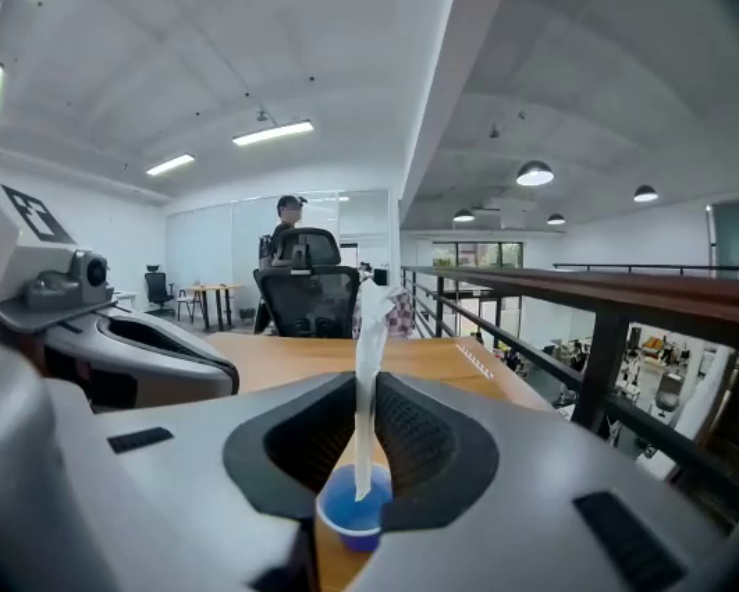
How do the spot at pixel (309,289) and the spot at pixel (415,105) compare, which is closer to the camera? the spot at pixel (309,289)
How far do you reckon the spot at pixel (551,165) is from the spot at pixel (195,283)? 8.53 m
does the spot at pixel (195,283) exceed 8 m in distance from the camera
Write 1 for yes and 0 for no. 0
